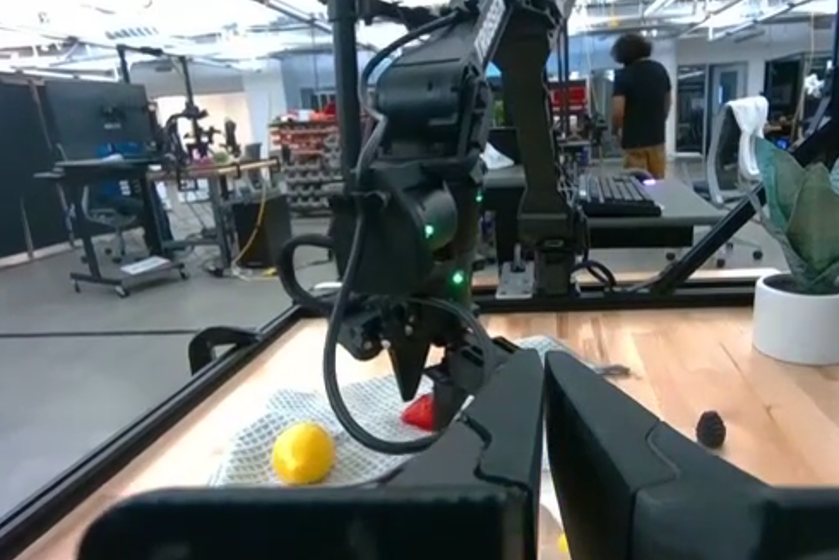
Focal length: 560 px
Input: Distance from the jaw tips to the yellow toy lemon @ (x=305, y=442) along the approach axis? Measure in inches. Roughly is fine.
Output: Around 10 inches to go.
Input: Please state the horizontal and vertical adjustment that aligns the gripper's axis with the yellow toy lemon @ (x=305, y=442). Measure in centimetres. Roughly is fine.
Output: The alignment correction needed for the yellow toy lemon @ (x=305, y=442) in the gripper frame is 15 centimetres left and 20 centimetres down.
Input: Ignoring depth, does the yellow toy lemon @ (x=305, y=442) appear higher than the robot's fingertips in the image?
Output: No.
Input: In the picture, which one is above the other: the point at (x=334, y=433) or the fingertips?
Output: The fingertips appear above the point at (x=334, y=433) in the picture.
